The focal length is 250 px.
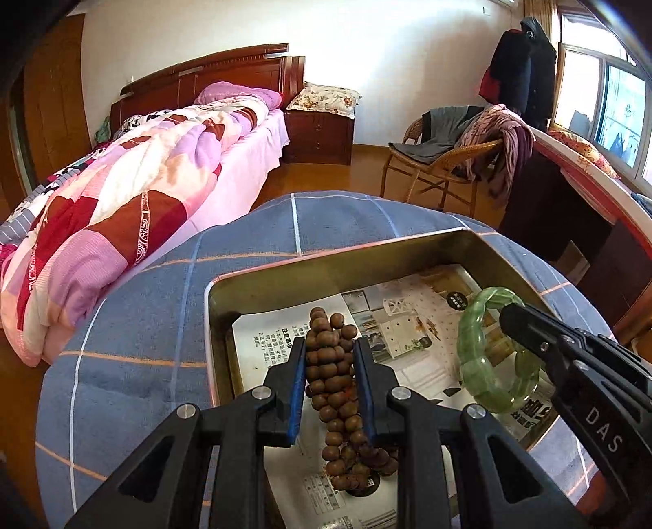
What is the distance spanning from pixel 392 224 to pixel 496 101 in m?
2.150

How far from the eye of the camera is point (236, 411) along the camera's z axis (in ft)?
0.218

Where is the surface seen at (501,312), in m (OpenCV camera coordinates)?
(0.100, 0.019, 0.119)

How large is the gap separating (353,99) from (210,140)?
4.696ft

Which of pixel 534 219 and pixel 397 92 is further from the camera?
pixel 397 92

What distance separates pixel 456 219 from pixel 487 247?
10.4 cm

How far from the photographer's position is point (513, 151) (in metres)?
0.673

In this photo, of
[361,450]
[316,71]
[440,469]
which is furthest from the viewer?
[316,71]

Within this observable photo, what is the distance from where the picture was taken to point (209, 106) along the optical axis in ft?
3.934

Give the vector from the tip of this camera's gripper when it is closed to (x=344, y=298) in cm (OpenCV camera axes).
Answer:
(1.2, -2.2, 4.9)

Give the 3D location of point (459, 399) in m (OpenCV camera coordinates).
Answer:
(0.080, 0.072, 0.125)

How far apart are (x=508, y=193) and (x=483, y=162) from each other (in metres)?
0.165

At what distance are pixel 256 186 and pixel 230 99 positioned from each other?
2.592ft

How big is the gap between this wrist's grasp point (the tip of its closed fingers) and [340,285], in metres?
0.055

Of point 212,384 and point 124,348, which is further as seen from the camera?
point 124,348

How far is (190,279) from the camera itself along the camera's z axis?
0.580ft

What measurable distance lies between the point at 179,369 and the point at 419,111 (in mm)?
2509

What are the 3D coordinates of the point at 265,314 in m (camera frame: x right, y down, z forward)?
(-0.043, 0.023, 0.165)

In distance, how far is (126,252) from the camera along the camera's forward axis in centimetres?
34.1

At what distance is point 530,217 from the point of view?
106.2cm

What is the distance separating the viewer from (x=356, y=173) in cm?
178.2

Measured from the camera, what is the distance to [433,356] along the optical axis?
0.149 metres

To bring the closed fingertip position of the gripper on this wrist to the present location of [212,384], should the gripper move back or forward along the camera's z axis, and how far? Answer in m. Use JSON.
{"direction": "back", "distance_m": 0.041}

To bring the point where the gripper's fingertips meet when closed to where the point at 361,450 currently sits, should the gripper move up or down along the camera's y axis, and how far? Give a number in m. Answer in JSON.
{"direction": "down", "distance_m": 0.037}

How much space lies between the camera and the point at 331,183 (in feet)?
5.403

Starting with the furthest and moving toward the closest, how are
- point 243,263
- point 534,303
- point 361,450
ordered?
point 243,263, point 534,303, point 361,450

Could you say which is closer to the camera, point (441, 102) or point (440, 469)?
point (440, 469)
